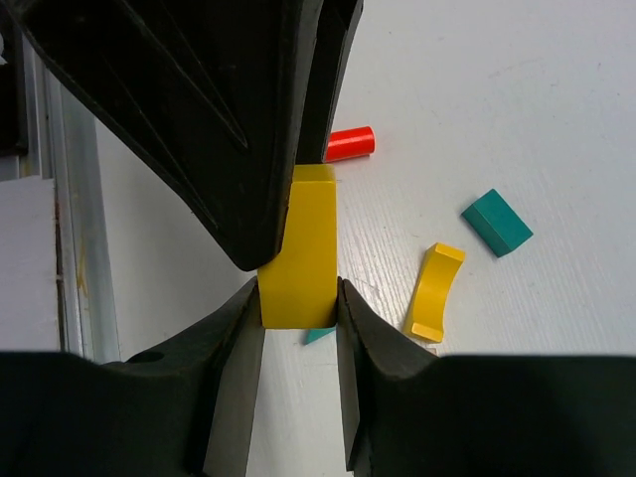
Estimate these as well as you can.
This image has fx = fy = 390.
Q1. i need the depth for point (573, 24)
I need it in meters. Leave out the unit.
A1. 0.405

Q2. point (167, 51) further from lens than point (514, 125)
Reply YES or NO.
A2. NO

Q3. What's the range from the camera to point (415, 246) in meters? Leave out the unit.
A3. 0.333

